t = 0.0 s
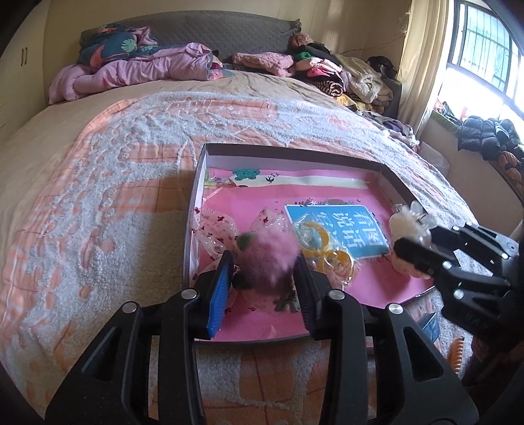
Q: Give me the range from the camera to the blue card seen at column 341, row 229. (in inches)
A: Roughly 8.5 in from the viewpoint.
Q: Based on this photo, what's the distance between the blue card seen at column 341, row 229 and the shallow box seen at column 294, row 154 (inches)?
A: I get 4.9 in.
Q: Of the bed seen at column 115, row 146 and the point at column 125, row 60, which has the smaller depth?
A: I'd say the bed seen at column 115, row 146.
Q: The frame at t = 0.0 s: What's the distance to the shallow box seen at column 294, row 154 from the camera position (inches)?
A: Its depth is about 10.8 in.
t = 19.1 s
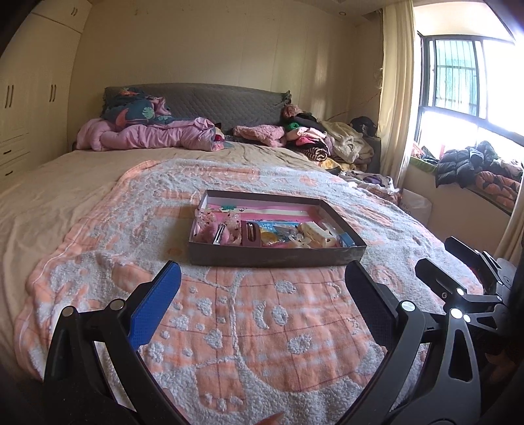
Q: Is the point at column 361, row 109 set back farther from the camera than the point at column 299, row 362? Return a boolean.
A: True
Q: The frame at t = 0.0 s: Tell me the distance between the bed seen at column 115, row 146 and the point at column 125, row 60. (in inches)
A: 39.1 in
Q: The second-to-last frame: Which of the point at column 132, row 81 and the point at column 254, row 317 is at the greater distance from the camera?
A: It would be the point at column 132, row 81.
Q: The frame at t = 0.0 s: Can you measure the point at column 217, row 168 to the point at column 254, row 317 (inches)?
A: 7.6 in or so.
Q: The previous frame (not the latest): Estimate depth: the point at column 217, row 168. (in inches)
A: Close to 10.4 in.
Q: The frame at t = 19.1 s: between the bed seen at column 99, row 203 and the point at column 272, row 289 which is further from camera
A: The bed seen at column 99, row 203 lies farther out.
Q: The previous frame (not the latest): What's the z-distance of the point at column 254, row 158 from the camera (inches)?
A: The point at column 254, row 158 sits about 10.5 in away.
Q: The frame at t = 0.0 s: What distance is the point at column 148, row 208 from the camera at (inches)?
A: Somewhere near 7.7 in.
